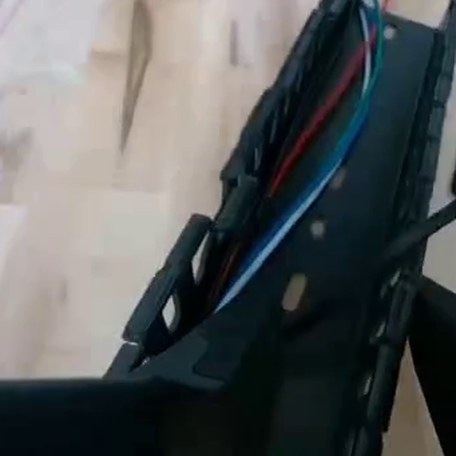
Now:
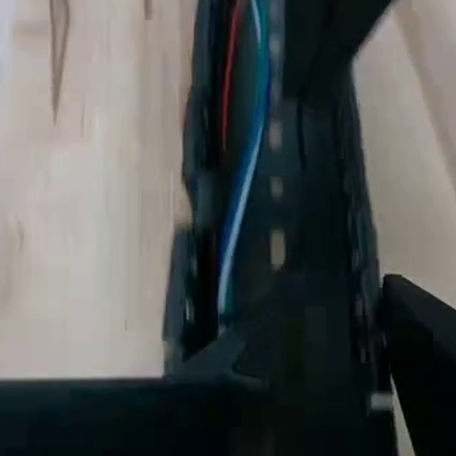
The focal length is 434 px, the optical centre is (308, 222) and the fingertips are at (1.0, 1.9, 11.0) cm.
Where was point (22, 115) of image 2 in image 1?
[83, 150]
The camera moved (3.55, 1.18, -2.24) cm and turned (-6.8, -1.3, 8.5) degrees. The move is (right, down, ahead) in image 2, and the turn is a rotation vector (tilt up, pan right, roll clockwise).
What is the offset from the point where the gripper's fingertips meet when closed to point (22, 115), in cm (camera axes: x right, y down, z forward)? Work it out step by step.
Same point in image 1: (83, 150)
Lens distortion: small
With the camera's turn undone = (83, 150) rotated by (6.8, 1.3, -8.5) degrees = (78, 131)
Shift in x = 78 - 22 = 56 px
Pixels from centre = 78 - 308 = -230 px
Depth = (focal length * move right - pixels from centre * move ahead) / shift = (434 * 3.55 - (-230) * (-2.24)) / 56 = (1540.7 - 515.2) / 56 = 1025.5 / 56 = 18.3 cm
Right of the camera ~ -12.3 cm
Down from the camera ~ -4.5 cm
Offset = (right, down, depth) - fingertips = (-12.3, -4.5, 18.3) - (1.0, 1.9, 11.0) = (-13.3, -6.4, 7.3) cm
Is that point where the fingertips would close? no
